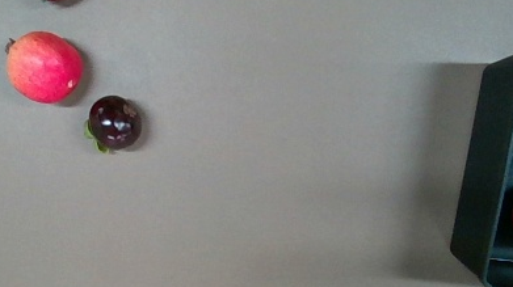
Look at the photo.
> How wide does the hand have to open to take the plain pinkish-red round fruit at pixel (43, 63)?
I'd put it at 7.9 centimetres.
